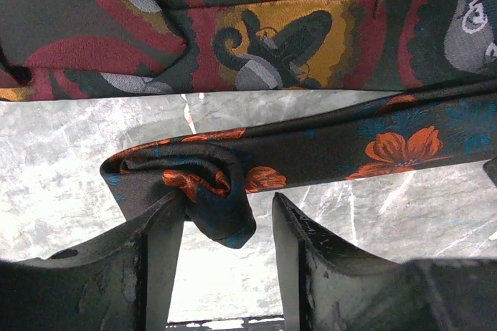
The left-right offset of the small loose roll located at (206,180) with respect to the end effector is one centimetre left.
